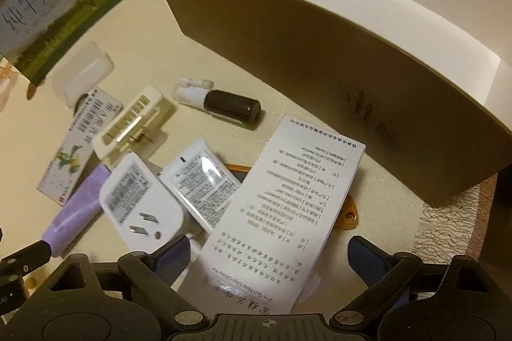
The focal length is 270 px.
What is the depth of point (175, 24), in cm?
31.4
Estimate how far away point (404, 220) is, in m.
0.198
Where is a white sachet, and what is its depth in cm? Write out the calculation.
Location: (200, 187)
Opposite edges: (182, 204), (225, 166)
Size in pixels = √((225 − 182)² + (204 − 166)²) = 57 px
Real size ≈ 4.2 cm
Depth = focal length × real size / size in pixels = 270 × 4.2 / 57 = 19.9 cm
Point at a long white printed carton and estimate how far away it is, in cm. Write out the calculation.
Location: (288, 213)
Opposite edges: (231, 199), (321, 250)
Size in pixels = √((321 − 231)² + (250 − 199)²) = 103 px
Real size ≈ 5.9 cm
Depth = focal length × real size / size in pixels = 270 × 5.9 / 103 = 15.5 cm
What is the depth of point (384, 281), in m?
0.073
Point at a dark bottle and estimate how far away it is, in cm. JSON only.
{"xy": [229, 105], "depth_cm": 22.8}
